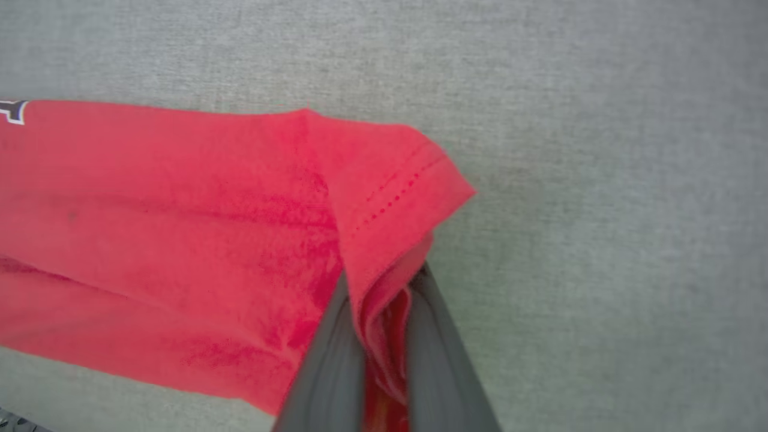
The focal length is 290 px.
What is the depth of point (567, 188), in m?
0.117
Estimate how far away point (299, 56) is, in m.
0.130
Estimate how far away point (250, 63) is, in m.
0.133
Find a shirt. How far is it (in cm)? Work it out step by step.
Position in the image: (179, 240)
Opposite edges: (228, 397), (238, 114)
Size in pixels = √((238 − 228)² + (397 − 114)²) = 283 px
Actual size ≈ 12.9 cm
Distance = focal length × actual size / size in pixels = 290 × 12.9 / 283 = 13.2 cm
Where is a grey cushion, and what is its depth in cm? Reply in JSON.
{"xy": [600, 179], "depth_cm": 11.6}
